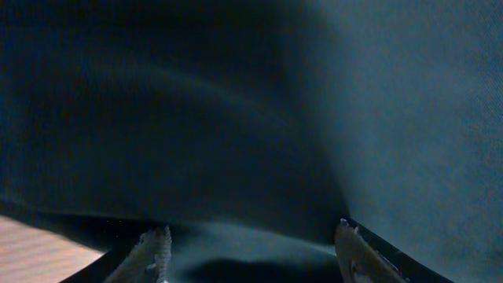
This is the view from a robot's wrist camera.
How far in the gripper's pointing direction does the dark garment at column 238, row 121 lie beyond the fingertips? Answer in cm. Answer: About 2.1cm
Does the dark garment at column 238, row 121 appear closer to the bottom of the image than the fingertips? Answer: No
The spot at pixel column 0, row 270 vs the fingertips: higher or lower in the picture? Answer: Lower
